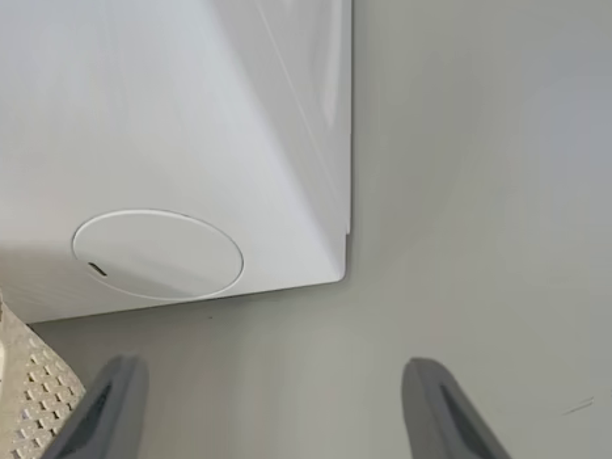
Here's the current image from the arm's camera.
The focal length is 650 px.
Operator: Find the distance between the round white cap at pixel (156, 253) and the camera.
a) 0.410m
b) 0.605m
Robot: a
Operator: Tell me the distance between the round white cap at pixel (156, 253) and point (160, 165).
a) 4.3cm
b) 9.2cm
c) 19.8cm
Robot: b
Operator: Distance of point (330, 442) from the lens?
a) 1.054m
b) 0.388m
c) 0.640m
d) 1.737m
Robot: b
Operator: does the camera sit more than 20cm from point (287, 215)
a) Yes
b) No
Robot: a
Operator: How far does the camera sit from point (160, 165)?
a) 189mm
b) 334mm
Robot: b
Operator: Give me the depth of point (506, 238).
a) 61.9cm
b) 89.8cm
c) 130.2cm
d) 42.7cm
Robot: d
